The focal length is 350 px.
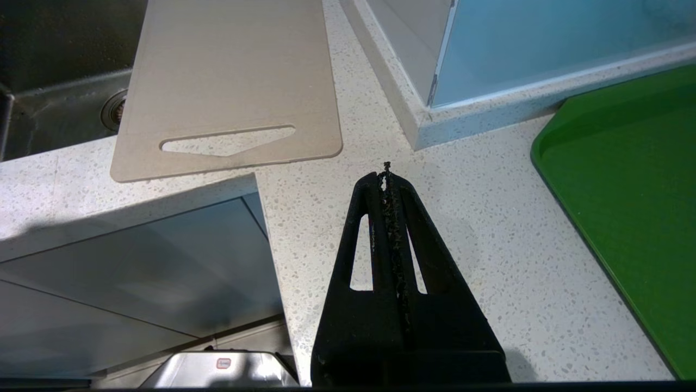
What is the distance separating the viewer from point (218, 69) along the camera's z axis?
1.350ft

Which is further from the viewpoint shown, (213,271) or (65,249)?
(213,271)

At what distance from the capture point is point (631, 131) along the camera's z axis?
14.69 inches

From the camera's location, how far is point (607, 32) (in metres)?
0.319

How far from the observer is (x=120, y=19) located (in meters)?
0.658

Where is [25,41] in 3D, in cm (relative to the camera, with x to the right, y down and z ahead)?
(-59.7, -28.8, 64.1)

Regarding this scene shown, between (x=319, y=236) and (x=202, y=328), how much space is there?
2.123 ft

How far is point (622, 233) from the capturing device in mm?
312

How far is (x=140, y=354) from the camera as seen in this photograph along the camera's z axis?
0.845m

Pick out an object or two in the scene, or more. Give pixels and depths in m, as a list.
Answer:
- cutting board (228, 71): 0.410 m

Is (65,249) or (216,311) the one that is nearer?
(65,249)

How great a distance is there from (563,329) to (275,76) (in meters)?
0.374

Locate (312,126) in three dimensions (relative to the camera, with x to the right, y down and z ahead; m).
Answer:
(-0.038, -0.075, 0.368)

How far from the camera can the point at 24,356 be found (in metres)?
0.637

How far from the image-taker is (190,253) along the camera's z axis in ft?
1.548

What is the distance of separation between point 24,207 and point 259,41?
12.07 inches

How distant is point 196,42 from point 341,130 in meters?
0.233

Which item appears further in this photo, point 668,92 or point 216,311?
point 216,311
